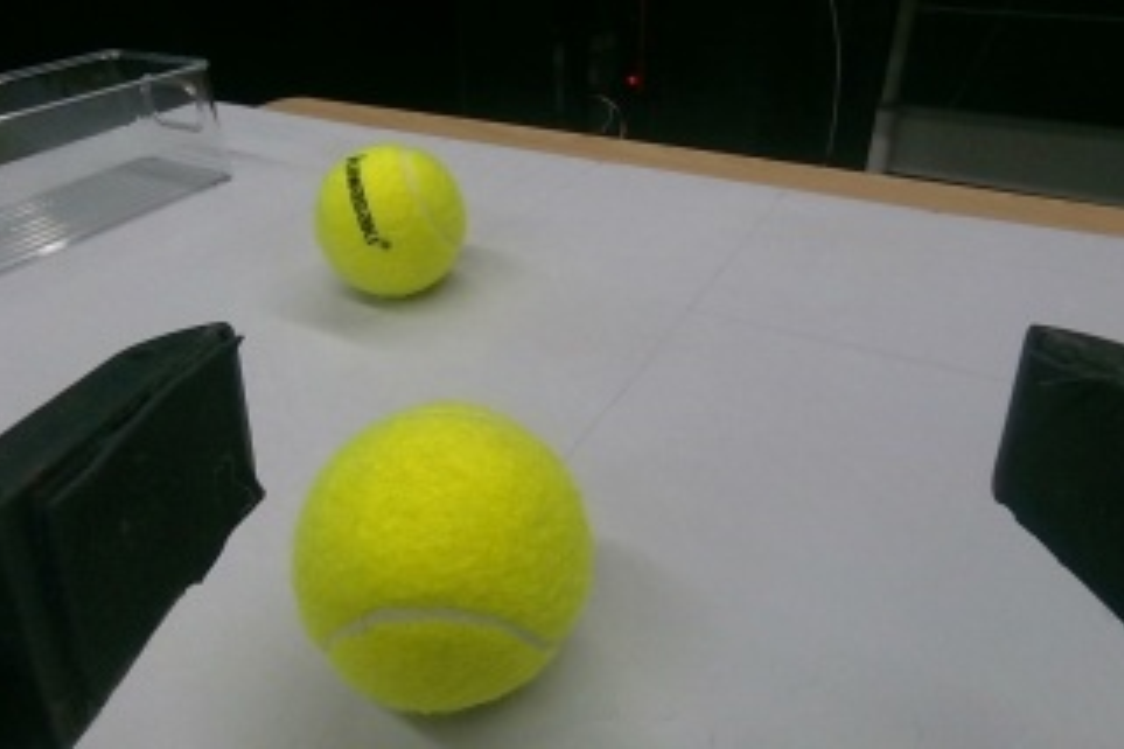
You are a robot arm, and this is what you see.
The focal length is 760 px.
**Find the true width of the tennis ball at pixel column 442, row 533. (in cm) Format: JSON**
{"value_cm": 6.1}

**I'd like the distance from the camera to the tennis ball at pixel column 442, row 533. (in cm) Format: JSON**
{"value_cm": 14.4}

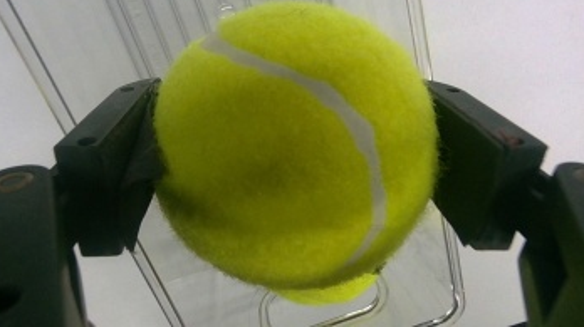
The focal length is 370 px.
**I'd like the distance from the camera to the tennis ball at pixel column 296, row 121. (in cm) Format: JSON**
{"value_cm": 7.4}

